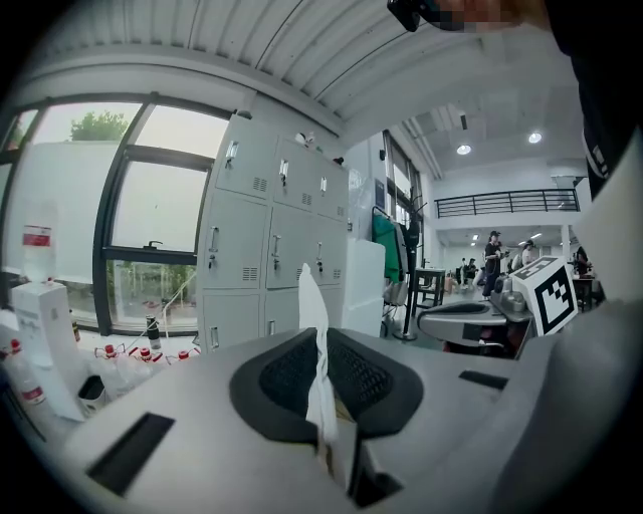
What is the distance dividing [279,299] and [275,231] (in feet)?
1.239

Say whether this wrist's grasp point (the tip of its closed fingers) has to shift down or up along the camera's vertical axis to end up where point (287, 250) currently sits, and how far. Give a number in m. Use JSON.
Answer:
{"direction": "up", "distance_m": 0.079}

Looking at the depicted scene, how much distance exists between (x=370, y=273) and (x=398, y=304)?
150.7 centimetres

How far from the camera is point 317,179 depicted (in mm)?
976

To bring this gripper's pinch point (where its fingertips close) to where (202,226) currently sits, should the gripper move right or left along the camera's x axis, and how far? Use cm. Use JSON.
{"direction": "left", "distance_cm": 52.4}

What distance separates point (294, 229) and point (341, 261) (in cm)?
44.0

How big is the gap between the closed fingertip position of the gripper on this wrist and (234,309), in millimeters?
723

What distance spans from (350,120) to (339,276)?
2.091 metres

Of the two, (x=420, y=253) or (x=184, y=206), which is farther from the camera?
(x=420, y=253)

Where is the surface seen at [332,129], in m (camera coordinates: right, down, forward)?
(0.167, -1.667, 1.664)

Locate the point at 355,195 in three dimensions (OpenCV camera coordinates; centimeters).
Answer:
(32.0, -53.8, 129.1)

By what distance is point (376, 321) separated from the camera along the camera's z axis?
134.3 cm

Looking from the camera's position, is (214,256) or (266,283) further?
(266,283)

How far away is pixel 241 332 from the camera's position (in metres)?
0.675

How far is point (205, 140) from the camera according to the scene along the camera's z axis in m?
1.073

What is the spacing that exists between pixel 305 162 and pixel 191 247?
116.2cm

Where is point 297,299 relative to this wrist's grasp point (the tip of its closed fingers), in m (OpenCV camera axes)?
(-0.137, 0.215, 0.778)

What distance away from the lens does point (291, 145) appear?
0.839 meters

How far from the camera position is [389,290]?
2597 mm

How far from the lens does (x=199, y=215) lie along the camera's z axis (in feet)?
3.645

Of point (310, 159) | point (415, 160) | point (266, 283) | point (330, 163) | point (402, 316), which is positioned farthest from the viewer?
point (415, 160)

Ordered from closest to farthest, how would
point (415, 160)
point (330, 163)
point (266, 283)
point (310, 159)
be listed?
1. point (266, 283)
2. point (310, 159)
3. point (330, 163)
4. point (415, 160)

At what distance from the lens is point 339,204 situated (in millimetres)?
1107

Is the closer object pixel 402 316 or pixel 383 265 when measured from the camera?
pixel 383 265

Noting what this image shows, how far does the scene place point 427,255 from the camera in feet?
16.005

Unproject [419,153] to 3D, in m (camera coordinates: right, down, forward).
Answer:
(3.891, -3.981, 4.632)

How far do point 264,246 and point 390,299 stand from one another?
2424 mm
